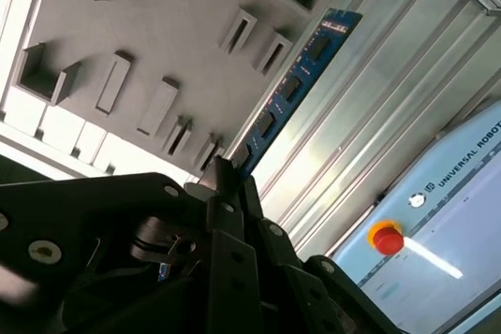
breadth of the red button (inches):
1.1
the red button range from camera (inches):
15.1
